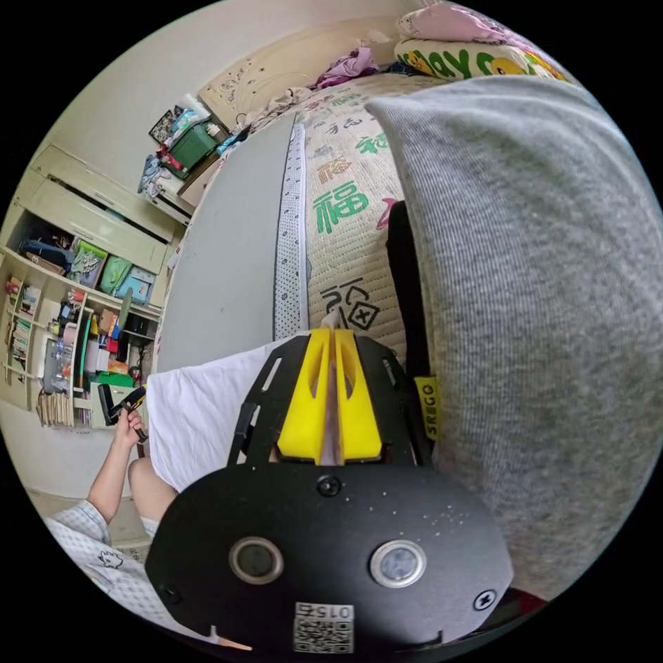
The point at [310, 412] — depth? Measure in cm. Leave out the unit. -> 7.0
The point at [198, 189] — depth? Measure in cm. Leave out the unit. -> 112.3
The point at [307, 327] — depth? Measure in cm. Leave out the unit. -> 23.5
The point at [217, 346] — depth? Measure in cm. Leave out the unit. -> 29.4
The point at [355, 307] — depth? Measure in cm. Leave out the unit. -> 22.1
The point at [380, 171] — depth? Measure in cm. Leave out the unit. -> 25.3
